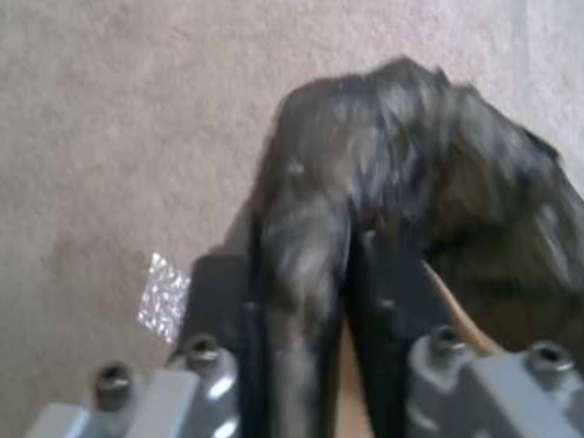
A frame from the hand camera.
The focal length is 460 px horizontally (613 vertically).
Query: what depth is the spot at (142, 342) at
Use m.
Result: Somewhere near 0.353 meters.
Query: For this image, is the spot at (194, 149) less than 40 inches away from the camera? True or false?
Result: True.
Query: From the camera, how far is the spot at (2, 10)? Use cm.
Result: About 36.5 centimeters.
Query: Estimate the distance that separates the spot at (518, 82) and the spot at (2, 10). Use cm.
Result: Best guess: 69.9 centimeters.
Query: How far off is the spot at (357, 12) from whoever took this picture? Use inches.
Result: I'd say 23.5 inches.
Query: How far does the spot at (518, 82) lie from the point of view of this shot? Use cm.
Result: Close to 74.3 centimeters.
